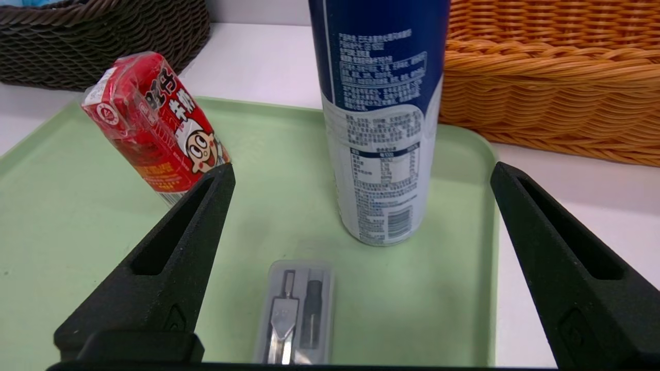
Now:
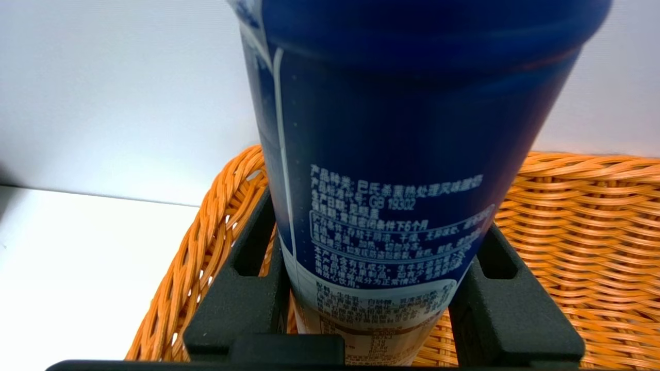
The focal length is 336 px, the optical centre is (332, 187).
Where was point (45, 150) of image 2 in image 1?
out of view
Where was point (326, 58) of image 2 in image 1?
moved
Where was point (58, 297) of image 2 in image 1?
[266, 66]
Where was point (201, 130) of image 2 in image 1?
out of view
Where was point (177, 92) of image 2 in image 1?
out of view
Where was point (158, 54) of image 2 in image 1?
out of view
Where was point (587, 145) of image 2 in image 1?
out of view
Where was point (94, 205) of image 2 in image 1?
[275, 31]
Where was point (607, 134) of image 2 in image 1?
out of view
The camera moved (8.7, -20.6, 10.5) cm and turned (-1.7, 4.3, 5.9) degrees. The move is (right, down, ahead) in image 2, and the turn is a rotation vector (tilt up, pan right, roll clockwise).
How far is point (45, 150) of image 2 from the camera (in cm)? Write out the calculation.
Match in image 1: out of view, so can't triangulate
Depth by eye: about 24.9 cm
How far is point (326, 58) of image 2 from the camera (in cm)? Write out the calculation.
Match in image 1: it moved, so can't triangulate
Depth by eye: about 3.9 cm
